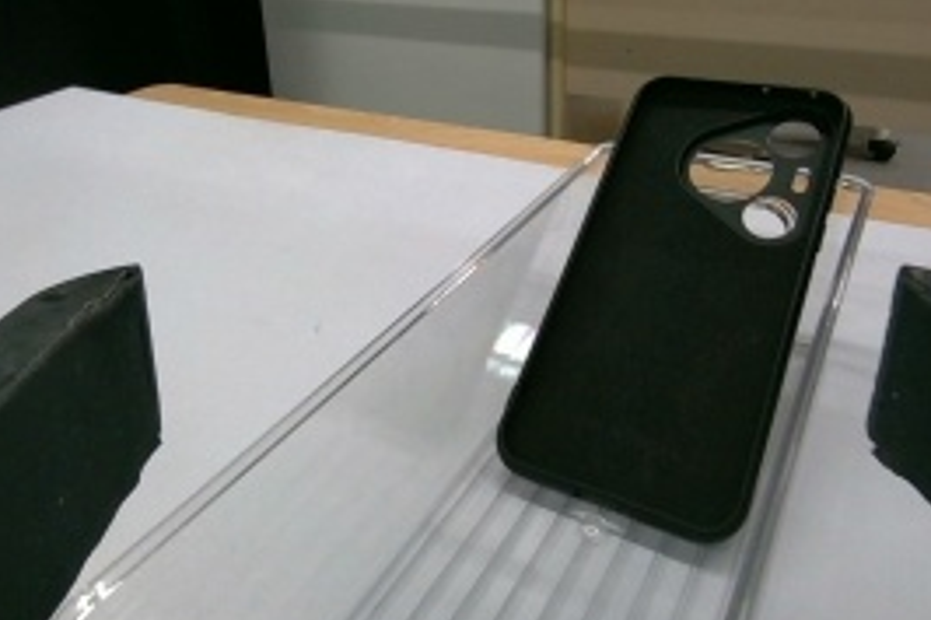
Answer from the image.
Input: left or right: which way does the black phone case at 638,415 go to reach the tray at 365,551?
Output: left
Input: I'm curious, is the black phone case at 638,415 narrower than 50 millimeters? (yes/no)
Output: no
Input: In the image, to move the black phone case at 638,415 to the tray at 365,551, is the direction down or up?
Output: down
